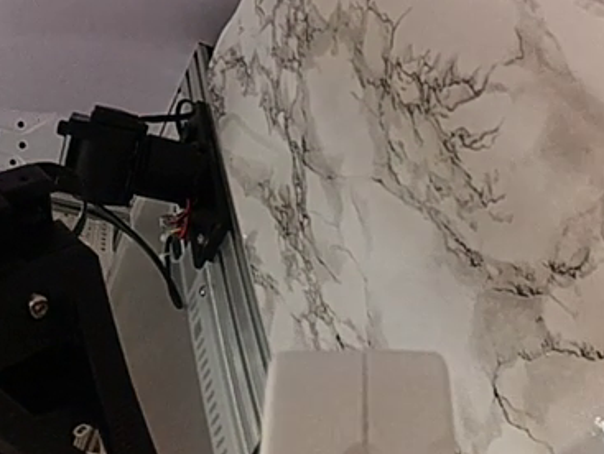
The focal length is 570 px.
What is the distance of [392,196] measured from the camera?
0.994ft

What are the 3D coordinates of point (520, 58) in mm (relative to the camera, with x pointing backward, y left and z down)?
(-234, -99, -75)

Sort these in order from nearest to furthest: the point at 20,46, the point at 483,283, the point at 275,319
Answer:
1. the point at 483,283
2. the point at 275,319
3. the point at 20,46

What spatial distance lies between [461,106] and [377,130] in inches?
2.66

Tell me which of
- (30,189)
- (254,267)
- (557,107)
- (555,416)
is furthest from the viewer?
(254,267)

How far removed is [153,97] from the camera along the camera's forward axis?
0.75 m

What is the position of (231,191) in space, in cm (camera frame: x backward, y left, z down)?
(-50.2, 6.3, -3.1)

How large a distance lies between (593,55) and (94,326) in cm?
20.5

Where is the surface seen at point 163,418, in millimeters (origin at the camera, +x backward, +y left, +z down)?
(-572, 147, 205)

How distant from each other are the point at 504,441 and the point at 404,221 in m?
0.12

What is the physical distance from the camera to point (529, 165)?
0.733 feet

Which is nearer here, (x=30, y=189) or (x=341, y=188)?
(x=30, y=189)

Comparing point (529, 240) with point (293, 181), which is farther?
point (293, 181)

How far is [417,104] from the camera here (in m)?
0.30

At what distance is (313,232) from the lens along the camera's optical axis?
36.9cm

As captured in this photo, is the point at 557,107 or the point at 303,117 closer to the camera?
the point at 557,107

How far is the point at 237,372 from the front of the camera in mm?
433

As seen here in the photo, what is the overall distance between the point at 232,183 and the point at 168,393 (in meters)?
0.23

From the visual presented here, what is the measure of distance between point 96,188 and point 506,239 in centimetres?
37.7

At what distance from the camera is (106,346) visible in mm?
146

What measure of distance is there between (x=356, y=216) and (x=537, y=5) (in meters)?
0.16

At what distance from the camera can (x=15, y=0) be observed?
1.939 ft

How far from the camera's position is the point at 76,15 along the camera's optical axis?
626 mm
